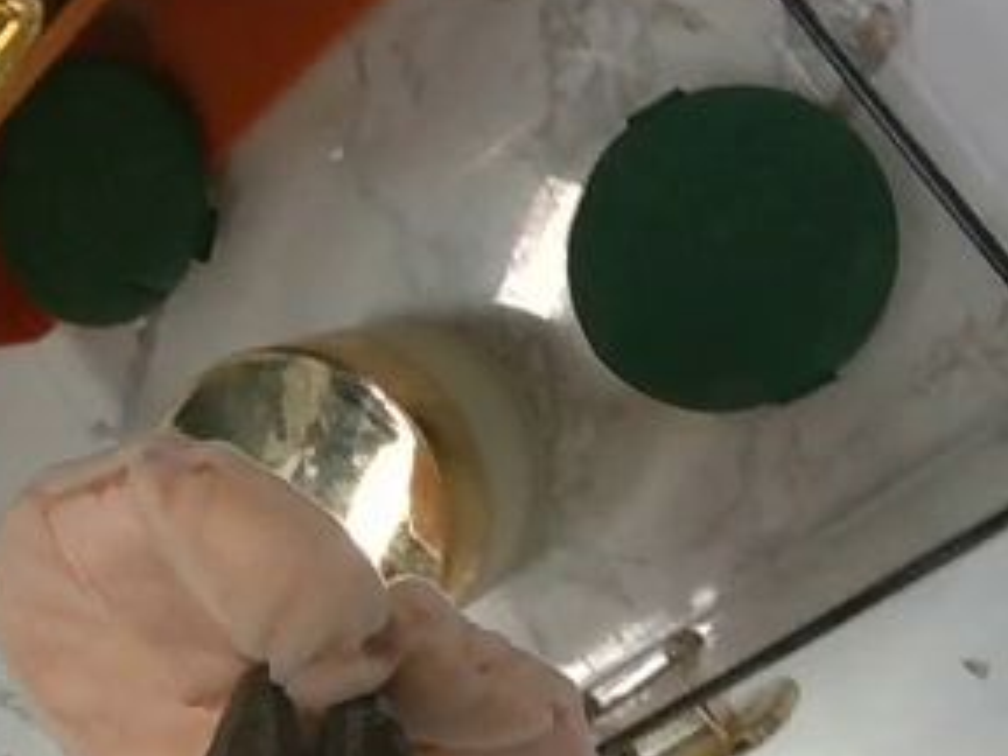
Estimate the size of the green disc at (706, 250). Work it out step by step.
Physical span ≈ 5.0 cm
Endpoints: (572, 250), (897, 250)
Span in the image = 897 - 572 = 325 px
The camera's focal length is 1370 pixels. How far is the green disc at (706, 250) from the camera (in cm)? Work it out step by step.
Depth = focal length · physical span / span in the image = 1370 · 5.0 / 325 = 21.1 cm
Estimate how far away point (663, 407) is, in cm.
24.2
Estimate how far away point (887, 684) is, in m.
0.23
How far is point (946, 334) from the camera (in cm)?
21.9
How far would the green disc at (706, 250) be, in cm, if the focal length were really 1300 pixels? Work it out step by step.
Depth = focal length · physical span / span in the image = 1300 · 5.0 / 325 = 20.0 cm
